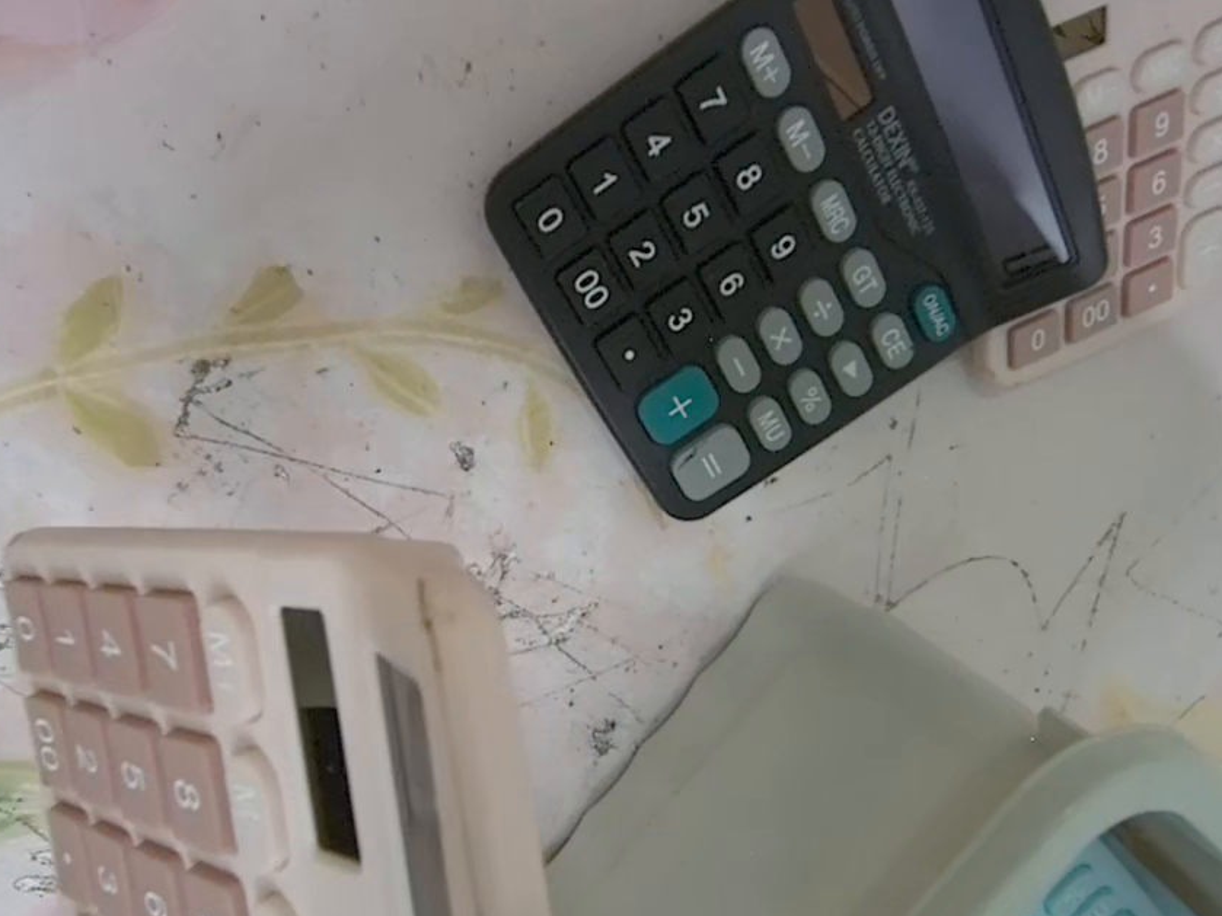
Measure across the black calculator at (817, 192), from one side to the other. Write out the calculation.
Physical span ≈ 11.8 cm
Opposite edges: (711, 15), (925, 371)
Span in pixels = √((925 - 711)² + (371 - 15)²) = 415 px
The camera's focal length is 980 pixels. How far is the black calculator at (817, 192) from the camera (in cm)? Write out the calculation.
Distance = focal length · physical span / span in pixels = 980 · 11.8 / 415 = 27.9 cm
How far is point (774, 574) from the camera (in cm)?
33.8
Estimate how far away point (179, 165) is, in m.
0.252
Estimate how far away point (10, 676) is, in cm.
28.1
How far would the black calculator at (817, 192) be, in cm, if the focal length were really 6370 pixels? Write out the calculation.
Distance = focal length · physical span / span in pixels = 6370 · 11.8 / 415 = 181.1 cm
